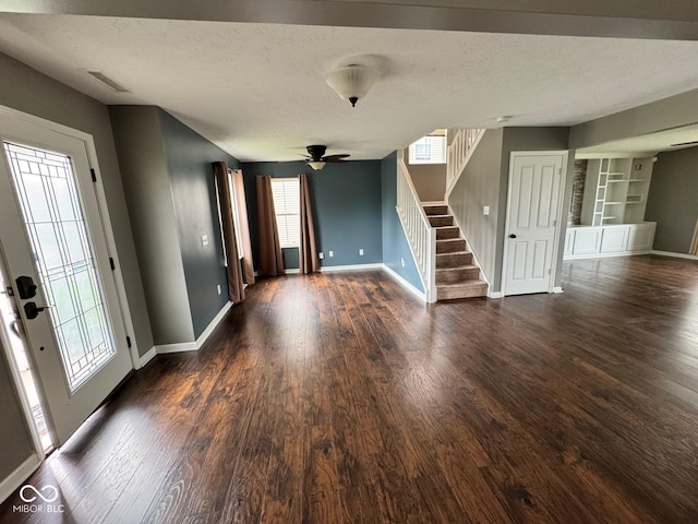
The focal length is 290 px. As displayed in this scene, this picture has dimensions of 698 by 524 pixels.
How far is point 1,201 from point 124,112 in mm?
1381

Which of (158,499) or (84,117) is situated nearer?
(158,499)

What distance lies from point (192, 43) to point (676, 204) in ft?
32.0

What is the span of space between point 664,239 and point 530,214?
5.71 meters

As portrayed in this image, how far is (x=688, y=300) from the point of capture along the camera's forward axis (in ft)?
13.0

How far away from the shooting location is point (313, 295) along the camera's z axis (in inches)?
189

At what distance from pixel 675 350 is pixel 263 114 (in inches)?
178

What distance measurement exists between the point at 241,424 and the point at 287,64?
239 centimetres

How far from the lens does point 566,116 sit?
334cm

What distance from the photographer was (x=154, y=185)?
8.70ft

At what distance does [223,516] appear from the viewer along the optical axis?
1.36 meters

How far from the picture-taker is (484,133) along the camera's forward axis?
4.18 metres

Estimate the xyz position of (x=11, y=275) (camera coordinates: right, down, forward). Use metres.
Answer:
(-1.85, 0.07, 1.57)

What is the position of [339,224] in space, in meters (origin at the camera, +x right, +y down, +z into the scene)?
(-0.21, -0.84, 6.38)

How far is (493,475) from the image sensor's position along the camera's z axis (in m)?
1.52

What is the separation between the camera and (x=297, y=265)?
254 inches

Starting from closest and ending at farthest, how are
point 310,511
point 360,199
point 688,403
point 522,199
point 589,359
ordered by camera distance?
point 310,511 → point 688,403 → point 589,359 → point 522,199 → point 360,199

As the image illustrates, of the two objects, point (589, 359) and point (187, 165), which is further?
point (187, 165)

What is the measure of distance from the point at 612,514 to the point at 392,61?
2.64 metres

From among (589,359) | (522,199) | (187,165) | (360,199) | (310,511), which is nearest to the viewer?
(310,511)

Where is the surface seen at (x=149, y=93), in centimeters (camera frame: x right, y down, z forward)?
(-155, -131, 223)

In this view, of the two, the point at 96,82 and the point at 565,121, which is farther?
the point at 565,121

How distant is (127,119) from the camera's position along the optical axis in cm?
253
